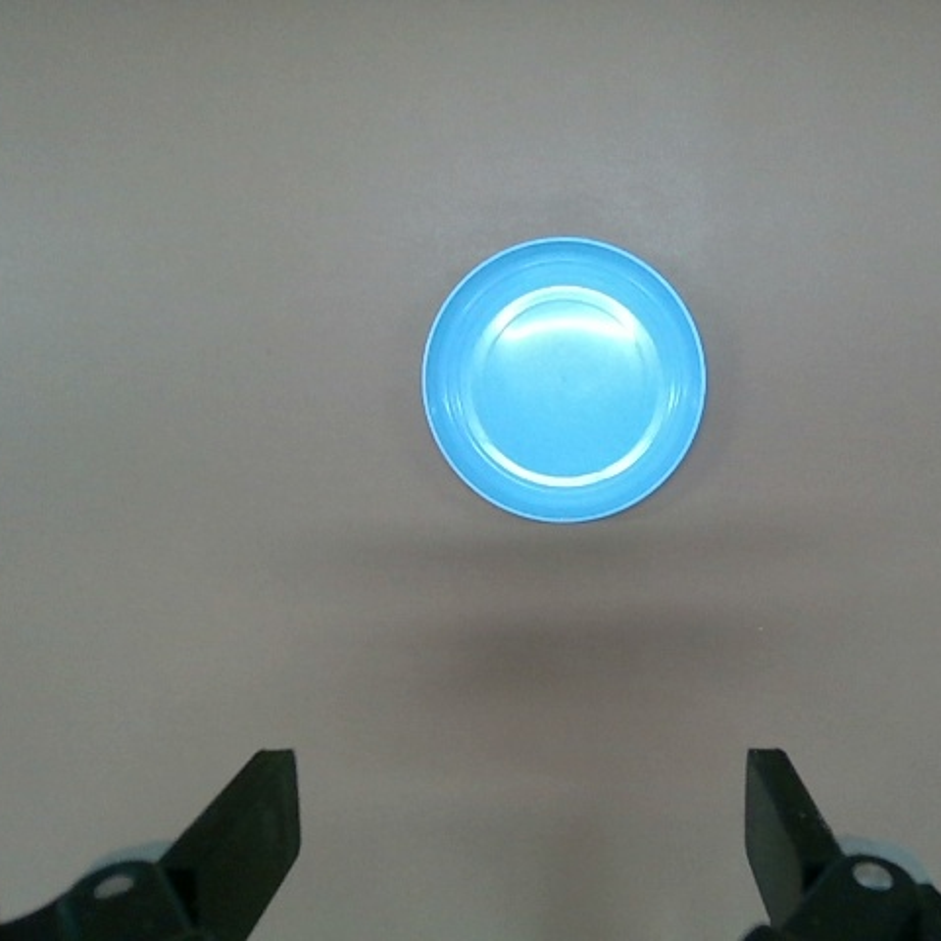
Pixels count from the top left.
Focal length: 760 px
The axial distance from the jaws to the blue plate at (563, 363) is 39.0 cm.
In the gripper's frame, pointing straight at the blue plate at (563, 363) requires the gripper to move up.
